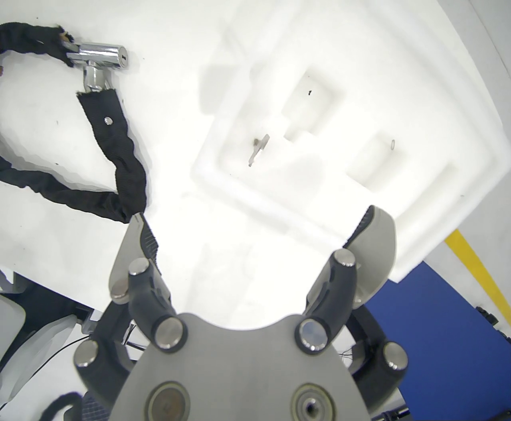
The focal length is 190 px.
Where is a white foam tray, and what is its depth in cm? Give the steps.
Location: (368, 111)
Opposite edges: (306, 237), (425, 27)
Size in pixels = √((425 − 306)² + (237 − 27)²) = 241 px
Real size ≈ 19.8 cm
Distance = focal length × real size ÷ size in pixels = 190 × 19.8 ÷ 241 = 15.6 cm
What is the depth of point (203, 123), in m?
0.19
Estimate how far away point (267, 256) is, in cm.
26.1
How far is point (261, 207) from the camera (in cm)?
18.1
